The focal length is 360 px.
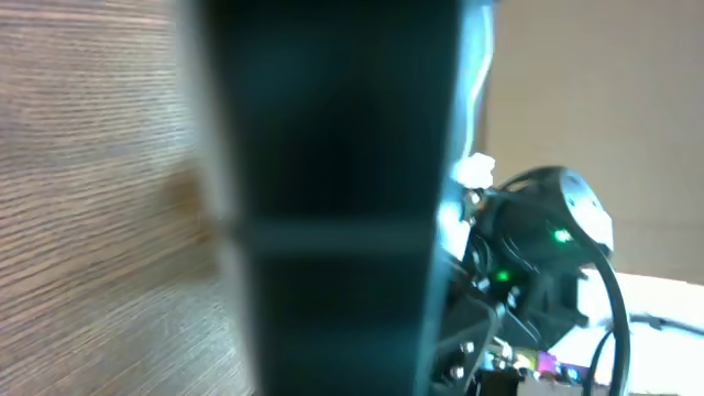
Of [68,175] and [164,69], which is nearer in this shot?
[68,175]

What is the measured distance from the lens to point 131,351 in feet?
0.552

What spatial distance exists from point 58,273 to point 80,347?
0.035 m

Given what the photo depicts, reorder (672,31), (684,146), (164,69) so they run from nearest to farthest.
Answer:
(164,69) → (672,31) → (684,146)

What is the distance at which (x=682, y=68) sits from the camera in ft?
2.194

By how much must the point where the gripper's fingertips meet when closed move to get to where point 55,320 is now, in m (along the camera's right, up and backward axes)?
(-0.118, -0.015, -0.046)

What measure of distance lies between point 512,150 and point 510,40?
0.240 meters

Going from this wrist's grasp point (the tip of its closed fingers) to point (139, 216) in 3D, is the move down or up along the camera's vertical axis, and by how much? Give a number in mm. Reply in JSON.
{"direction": "up", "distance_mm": 26}

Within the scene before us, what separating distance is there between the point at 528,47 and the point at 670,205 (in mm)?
451

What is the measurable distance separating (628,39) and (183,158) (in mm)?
842

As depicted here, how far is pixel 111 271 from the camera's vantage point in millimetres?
157

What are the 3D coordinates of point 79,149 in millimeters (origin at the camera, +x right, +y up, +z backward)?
(-111, 20, -143)

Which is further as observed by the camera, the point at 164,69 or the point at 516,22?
the point at 516,22

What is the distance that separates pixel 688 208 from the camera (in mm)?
743

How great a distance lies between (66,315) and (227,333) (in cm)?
9.2

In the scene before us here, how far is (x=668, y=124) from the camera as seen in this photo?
706 millimetres

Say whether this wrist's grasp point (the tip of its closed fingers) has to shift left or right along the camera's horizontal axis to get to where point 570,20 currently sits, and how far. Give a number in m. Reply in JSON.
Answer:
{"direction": "right", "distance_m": 0.430}

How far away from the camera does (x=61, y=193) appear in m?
0.139

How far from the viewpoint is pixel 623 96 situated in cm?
71.4

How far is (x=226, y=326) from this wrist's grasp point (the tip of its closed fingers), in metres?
0.151

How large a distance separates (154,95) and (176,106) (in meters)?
0.012

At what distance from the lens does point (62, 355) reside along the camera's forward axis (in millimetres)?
144

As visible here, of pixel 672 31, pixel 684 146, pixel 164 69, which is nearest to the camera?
pixel 164 69

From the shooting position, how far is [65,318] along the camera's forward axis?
14.4 cm

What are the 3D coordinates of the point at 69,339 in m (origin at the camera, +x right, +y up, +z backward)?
(-0.117, -0.058, -0.146)

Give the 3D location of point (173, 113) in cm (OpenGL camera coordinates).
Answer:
(-8.9, 4.2, -17.6)

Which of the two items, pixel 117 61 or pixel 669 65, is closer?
pixel 117 61
